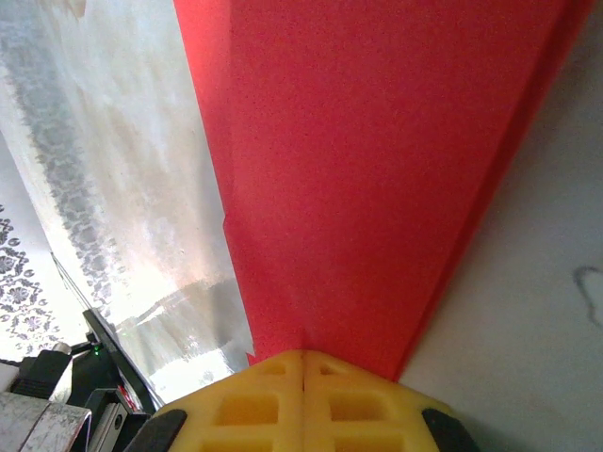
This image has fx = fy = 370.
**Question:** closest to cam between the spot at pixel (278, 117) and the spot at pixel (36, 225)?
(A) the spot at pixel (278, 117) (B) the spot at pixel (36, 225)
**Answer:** (A)

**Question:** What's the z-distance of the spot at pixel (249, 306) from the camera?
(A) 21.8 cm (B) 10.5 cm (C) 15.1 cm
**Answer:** (B)

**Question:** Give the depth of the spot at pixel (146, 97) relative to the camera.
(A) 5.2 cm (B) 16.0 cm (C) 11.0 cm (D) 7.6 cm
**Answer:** (C)

